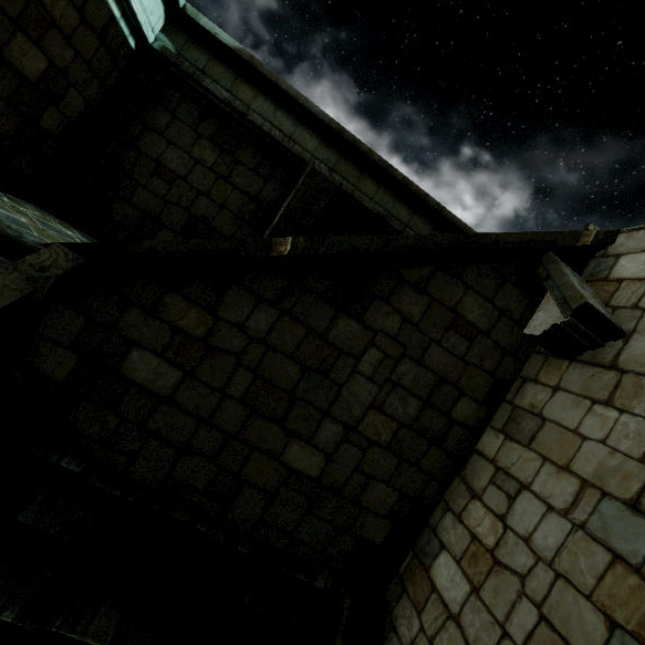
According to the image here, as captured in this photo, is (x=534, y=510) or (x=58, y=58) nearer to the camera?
(x=534, y=510)

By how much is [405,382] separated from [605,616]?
7.87ft

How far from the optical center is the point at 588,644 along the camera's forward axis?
7.90 ft

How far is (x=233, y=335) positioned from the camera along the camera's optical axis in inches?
148

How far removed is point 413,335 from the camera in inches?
161

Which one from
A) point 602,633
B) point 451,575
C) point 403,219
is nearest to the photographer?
point 602,633

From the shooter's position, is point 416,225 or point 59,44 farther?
point 416,225

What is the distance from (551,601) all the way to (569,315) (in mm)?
2480

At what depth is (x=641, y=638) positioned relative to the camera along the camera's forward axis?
221cm

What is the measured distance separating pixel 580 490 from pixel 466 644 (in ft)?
5.62

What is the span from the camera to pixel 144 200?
5.89 meters

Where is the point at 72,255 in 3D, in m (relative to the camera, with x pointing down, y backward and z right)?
(-0.61, -3.25, -2.24)

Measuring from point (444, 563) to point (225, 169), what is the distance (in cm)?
639

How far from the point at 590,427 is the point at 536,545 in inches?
46.4

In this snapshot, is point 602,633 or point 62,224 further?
point 62,224

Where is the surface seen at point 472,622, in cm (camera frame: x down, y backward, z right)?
(274, -318, 138)

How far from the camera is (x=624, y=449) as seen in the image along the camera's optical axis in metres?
2.88

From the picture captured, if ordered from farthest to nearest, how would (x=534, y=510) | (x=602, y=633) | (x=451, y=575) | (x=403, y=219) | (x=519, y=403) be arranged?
(x=403, y=219) → (x=519, y=403) → (x=451, y=575) → (x=534, y=510) → (x=602, y=633)

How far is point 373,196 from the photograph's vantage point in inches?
246

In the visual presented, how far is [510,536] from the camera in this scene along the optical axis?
131 inches

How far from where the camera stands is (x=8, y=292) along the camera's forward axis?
8.92ft

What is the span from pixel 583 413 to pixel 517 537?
1.34m

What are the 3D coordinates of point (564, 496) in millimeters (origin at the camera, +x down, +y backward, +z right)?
(1547, -3091, 2167)
